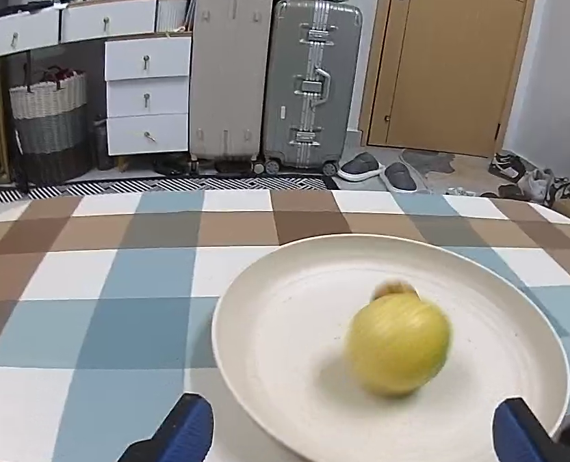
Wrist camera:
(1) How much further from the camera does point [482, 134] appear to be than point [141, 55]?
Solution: Subtracting the depth of point [141, 55] from that of point [482, 134] gives 0.85 m.
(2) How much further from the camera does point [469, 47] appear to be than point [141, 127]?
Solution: Subtracting the depth of point [141, 127] from that of point [469, 47] gives 0.43 m.
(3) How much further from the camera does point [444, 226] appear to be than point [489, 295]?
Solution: Subtracting the depth of point [489, 295] from that of point [444, 226] gives 0.13 m.
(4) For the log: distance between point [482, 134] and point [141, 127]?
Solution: The 3D distance between point [482, 134] and point [141, 127] comes to 1.91 m.
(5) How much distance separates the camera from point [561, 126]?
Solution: Seen from the camera, point [561, 126] lies at a depth of 1.86 m.
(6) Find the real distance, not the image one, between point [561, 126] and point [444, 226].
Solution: Taking depth into account, point [561, 126] and point [444, 226] are 2.04 m apart.
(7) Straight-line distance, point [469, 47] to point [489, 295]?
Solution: Taking depth into account, point [469, 47] and point [489, 295] are 2.27 m apart.
